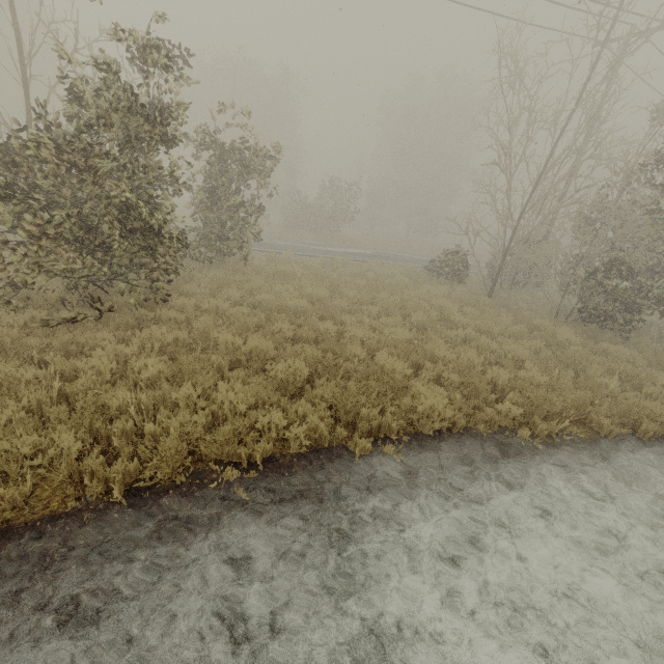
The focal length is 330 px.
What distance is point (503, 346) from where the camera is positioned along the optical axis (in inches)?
342

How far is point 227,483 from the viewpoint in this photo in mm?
4012

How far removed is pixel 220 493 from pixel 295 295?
717 centimetres

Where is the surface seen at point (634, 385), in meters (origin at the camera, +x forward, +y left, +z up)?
(8.09, -7.37, -1.30)

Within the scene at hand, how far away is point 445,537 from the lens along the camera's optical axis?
12.8ft

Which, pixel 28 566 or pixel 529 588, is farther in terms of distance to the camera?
pixel 529 588

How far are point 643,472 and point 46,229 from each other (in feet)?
35.0

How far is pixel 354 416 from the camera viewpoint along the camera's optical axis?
531cm

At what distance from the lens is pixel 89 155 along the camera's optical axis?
589 cm

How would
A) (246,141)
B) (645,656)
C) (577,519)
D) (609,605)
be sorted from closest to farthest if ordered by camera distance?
(645,656), (609,605), (577,519), (246,141)

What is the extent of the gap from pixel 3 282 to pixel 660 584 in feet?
41.8

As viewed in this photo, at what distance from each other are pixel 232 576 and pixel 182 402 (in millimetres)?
2545

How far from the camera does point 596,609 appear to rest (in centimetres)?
348

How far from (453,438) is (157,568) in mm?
4434

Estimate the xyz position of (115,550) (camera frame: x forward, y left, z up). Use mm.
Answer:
(3156, 2056, -2076)

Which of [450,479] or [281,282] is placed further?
[281,282]

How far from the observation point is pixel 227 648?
2.69 m

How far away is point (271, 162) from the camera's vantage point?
10.8 m

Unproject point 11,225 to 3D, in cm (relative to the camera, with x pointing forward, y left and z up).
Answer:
(604, 582, 193)

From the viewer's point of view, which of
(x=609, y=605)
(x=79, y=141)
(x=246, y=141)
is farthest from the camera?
(x=246, y=141)

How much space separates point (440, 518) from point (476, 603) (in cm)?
91

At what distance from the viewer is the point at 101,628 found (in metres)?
2.66

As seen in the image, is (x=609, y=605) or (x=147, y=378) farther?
(x=147, y=378)
